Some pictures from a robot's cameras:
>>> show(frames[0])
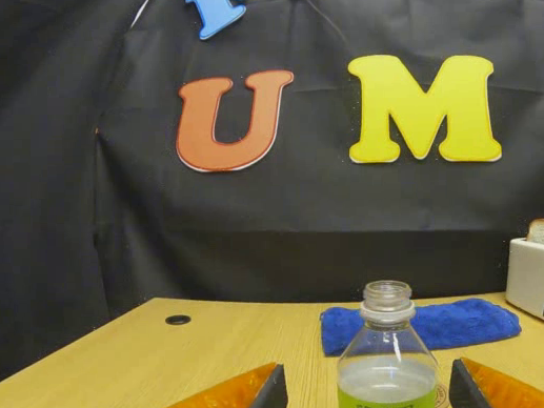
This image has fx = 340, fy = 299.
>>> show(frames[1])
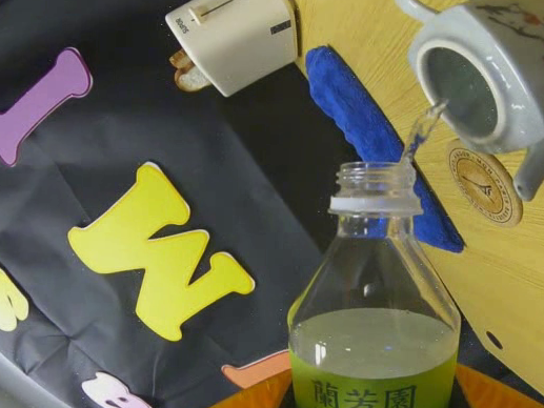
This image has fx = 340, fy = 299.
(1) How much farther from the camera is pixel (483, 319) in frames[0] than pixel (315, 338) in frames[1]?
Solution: 13.0 inches
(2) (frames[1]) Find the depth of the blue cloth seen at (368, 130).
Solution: ~15.9 inches
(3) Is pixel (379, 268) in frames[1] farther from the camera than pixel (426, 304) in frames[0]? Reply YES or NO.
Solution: NO
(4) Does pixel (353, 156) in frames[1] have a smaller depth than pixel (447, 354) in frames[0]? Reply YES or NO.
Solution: NO
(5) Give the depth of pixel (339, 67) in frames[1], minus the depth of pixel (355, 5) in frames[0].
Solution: -13.8 inches
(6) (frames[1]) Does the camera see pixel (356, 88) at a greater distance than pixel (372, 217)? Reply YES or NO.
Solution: YES
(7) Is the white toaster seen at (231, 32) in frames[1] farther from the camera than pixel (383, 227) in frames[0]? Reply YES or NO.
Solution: NO
